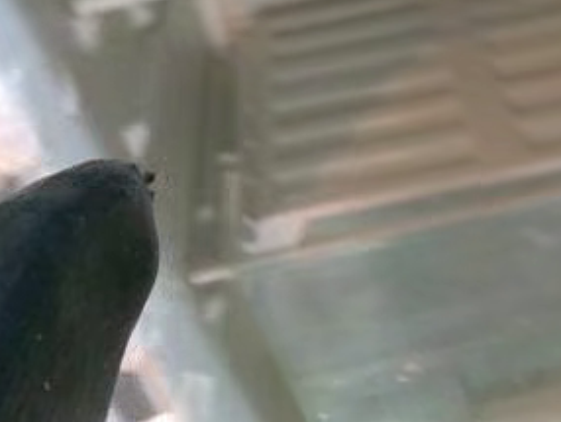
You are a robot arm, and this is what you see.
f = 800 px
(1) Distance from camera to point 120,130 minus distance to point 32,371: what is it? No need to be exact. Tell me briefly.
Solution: 34 cm, approximately.
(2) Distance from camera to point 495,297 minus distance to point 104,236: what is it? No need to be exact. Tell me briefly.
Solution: 43 cm, approximately.
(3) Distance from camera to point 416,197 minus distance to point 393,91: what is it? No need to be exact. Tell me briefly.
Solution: -7 cm, approximately.
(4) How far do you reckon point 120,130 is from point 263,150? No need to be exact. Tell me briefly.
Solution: approx 13 cm
